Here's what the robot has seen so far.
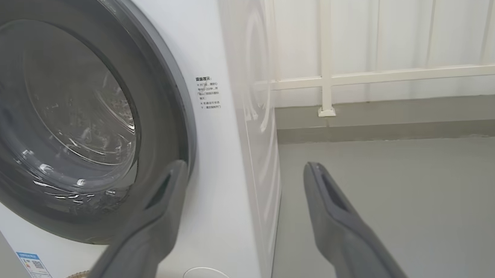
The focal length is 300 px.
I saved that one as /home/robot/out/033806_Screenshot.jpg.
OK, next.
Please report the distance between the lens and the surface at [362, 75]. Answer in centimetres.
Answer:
124.9
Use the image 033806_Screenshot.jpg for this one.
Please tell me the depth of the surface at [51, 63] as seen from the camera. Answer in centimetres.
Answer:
46.7
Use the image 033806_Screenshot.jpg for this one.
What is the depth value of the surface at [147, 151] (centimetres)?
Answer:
44.5
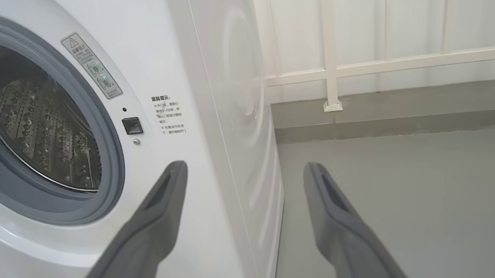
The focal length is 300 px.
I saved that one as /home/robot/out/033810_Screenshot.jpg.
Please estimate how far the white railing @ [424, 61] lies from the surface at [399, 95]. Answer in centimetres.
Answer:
17.2
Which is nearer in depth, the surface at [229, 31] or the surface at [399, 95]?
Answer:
surface at [229, 31]
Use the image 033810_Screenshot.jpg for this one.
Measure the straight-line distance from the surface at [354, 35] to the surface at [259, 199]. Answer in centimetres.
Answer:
86.7
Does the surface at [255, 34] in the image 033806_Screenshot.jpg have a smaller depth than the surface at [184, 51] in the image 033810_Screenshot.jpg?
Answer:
Nope
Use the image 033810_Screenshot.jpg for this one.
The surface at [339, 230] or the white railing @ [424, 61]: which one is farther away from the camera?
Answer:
white railing @ [424, 61]
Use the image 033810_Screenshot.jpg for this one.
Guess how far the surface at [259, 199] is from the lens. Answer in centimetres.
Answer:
54.5
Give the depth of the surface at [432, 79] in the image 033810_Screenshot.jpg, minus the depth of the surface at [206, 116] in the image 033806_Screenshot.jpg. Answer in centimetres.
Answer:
80.7
